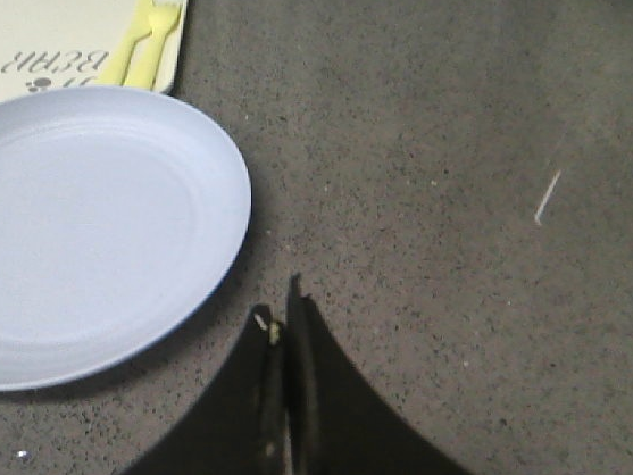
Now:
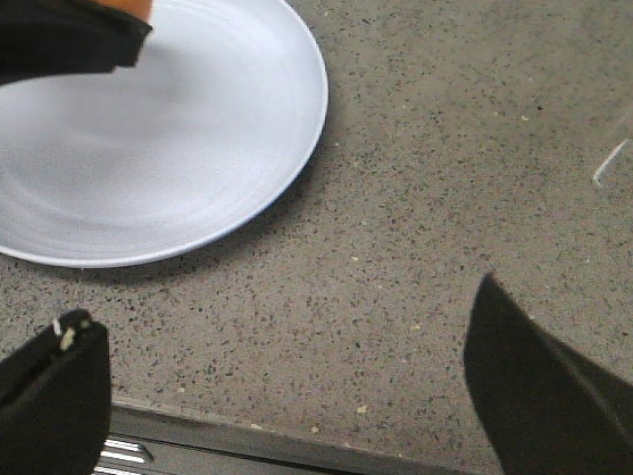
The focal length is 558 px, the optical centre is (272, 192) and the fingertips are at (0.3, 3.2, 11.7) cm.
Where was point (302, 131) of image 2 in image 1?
[232, 226]
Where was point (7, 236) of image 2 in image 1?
out of view
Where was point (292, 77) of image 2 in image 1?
[219, 178]
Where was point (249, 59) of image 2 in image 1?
[179, 168]
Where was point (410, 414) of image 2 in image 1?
out of view
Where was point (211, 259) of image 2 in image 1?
[161, 359]
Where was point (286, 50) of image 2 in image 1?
[212, 155]
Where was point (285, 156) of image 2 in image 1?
[219, 250]
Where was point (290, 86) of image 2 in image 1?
[218, 187]
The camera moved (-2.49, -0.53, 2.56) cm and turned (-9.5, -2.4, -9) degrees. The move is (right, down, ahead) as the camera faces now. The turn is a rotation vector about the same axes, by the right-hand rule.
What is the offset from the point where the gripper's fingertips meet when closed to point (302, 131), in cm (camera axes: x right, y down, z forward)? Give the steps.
In image 1: (232, 226)
Lens distortion: small
With the camera's turn undone = (232, 226) rotated by (9.5, 2.4, 9) degrees = (258, 129)
Parallax in x = 258 − 302 = -44 px
Pixels from centre = 258 − 272 = -14 px
Depth = (focal length × move right − pixels from centre × move ahead) ÷ parallax = (558 × (-2.49) − (-14) × 2.56) ÷ (-44) = (-1389.42 − (-35.84)) ÷ (-44) = -1353.58 ÷ (-44) = 30.8 cm
Right of the camera = (x − centre x) × depth ÷ focal length = (302 − 272) × 30.8 ÷ 558 = 1.7 cm
Down from the camera = (y − centre y) × depth ÷ focal length = (131 − 192) × 30.8 ÷ 558 = -3.4 cm
From the fingertips = (right, down, depth) − fingertips = (1.7, -3.4, 30.8) − (0.3, 3.2, 11.7) = (1.4, -6.6, 19.1) cm
Between the fingers? no
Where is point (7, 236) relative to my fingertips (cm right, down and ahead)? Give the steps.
In image 1: out of view, so can't triangulate
Estimated depth ≈ 26.3 cm
Right of the camera = (x − centre x) × depth ÷ focal length = (7 − 272) × 26.3 ÷ 558 = -12.5 cm
Down from the camera = (y − centre y) × depth ÷ focal length = (236 − 192) × 26.3 ÷ 558 = 2.1 cm
From the fingertips = (right, down, depth) − fingertips = (-12.5, 2.1, 26.3) − (0.3, 3.2, 11.7) = (-12.8, -1.1, 14.6) cm
Between the fingers? no
